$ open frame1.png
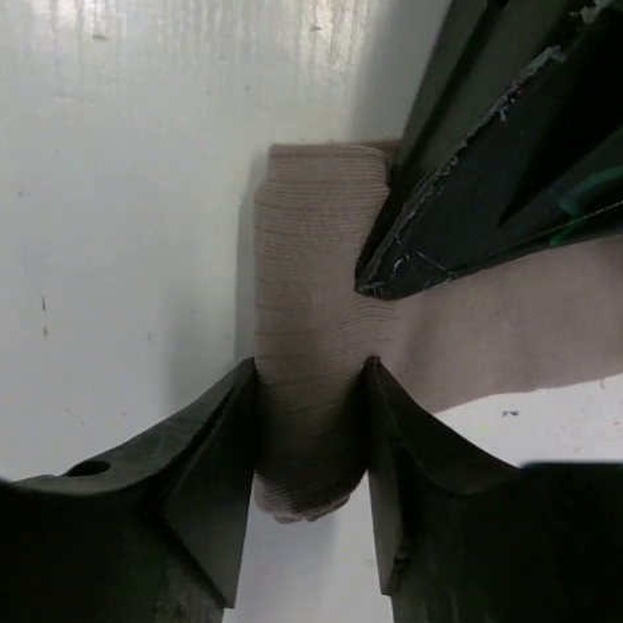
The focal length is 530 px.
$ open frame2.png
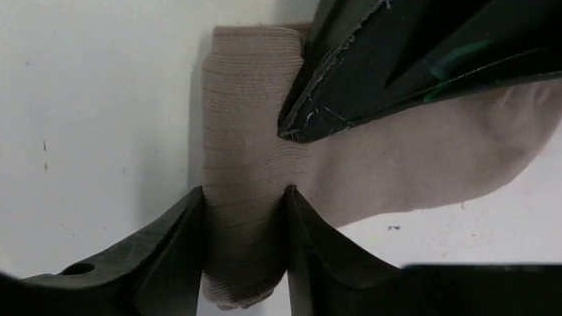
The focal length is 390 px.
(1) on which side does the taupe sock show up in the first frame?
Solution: right
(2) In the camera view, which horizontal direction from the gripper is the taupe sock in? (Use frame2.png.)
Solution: right
